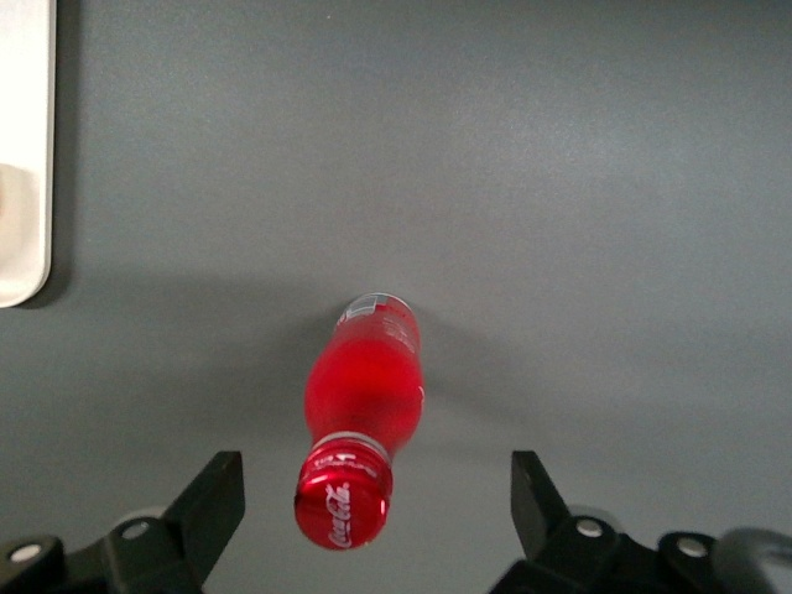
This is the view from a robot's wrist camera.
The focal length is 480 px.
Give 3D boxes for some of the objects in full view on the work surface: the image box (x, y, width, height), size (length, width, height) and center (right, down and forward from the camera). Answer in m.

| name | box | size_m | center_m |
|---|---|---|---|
| red Coca-Cola bottle | [295, 293, 128, 256] | [0.046, 0.036, 0.188] | [-0.011, 0.030, 0.213] |

